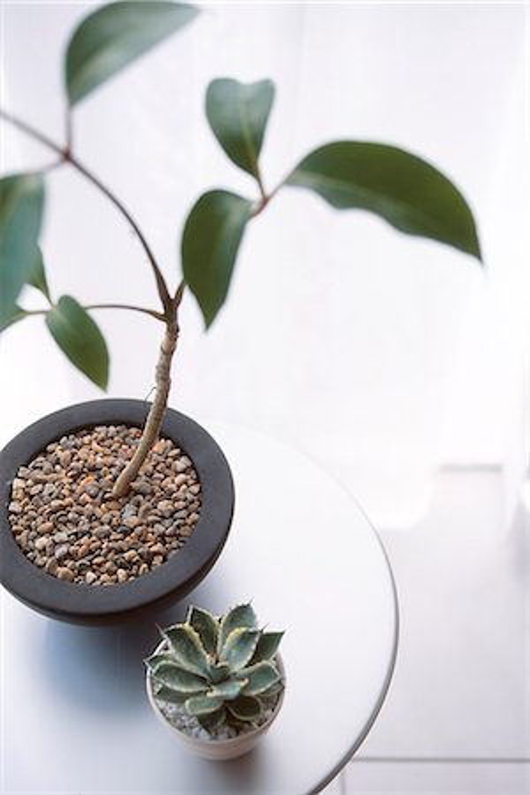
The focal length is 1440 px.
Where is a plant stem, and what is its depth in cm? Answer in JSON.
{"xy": [154, 410], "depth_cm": 88.4}
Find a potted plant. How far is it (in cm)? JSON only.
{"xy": [216, 681], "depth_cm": 84.3}
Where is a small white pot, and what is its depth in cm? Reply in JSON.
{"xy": [218, 744], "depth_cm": 85.0}
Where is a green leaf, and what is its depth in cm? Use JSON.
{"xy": [391, 189], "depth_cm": 72.9}
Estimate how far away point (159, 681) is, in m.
0.845
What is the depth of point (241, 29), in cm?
101.0
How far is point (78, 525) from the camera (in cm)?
91.5
